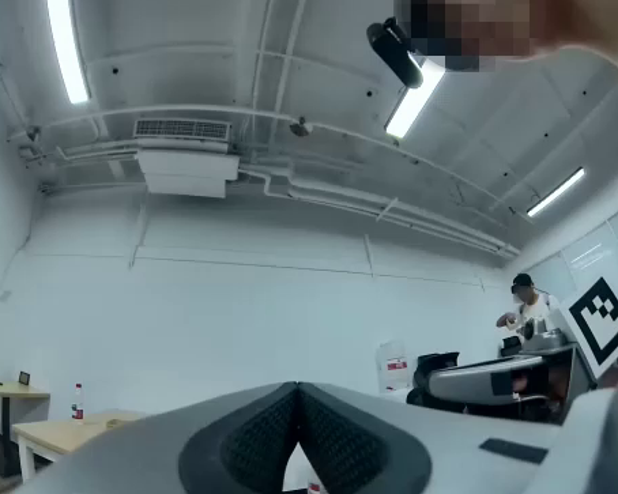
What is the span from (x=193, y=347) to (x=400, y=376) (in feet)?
6.346

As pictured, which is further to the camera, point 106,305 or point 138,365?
point 106,305

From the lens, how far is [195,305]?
1.681 m

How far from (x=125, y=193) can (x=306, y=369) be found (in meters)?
2.980

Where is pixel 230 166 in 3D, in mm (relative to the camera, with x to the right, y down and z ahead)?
(-755, -809, 1931)

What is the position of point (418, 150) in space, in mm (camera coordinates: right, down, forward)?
(1691, -1543, 2964)

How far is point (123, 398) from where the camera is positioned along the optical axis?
1030 millimetres

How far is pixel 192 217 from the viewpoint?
86.92 inches

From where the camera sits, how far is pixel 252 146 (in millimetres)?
2118

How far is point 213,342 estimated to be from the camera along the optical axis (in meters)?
1.553

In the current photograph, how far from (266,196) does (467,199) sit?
3.635m

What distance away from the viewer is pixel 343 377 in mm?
1709

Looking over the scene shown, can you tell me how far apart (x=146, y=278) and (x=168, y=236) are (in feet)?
1.750

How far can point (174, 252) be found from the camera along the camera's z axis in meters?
1.898

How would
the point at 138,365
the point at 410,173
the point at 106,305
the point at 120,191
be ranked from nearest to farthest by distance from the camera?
the point at 138,365, the point at 106,305, the point at 120,191, the point at 410,173

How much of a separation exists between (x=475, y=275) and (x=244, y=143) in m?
4.352

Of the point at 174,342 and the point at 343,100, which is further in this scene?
the point at 343,100

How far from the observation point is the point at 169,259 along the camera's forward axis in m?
1.839

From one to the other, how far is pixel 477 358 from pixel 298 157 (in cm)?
372.7

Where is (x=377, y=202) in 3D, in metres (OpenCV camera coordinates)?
(0.793, -0.532, 2.359)

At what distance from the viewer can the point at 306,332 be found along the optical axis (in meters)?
1.860

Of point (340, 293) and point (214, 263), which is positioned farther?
point (340, 293)

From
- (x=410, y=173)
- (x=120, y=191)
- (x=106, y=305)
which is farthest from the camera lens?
(x=410, y=173)
